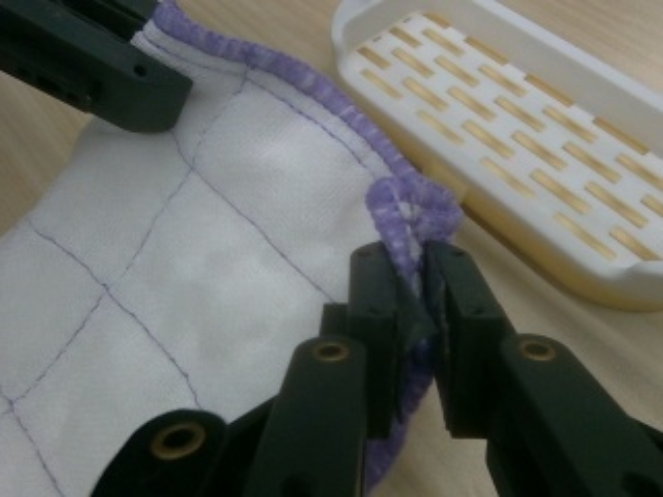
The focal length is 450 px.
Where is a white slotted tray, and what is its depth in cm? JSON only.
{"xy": [651, 286], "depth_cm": 12.8}
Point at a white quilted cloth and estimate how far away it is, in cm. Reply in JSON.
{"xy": [154, 259], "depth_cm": 12.4}
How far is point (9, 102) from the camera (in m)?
0.202
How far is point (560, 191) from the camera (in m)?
0.151
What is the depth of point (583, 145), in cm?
16.0
